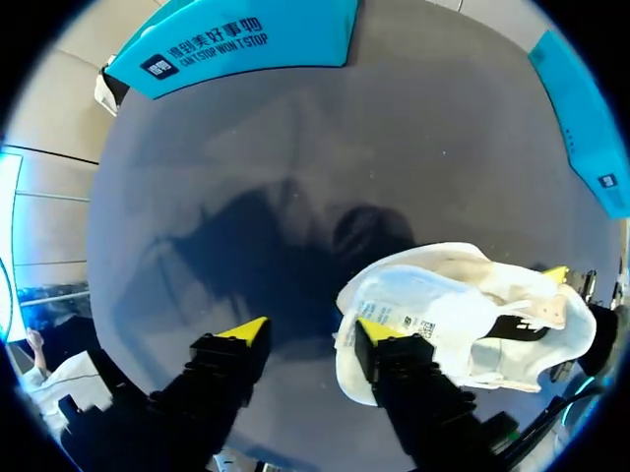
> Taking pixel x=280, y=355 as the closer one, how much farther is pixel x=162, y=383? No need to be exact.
5cm
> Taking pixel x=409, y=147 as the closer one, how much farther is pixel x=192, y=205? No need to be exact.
4cm
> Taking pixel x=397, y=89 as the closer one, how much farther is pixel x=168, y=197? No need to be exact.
5cm
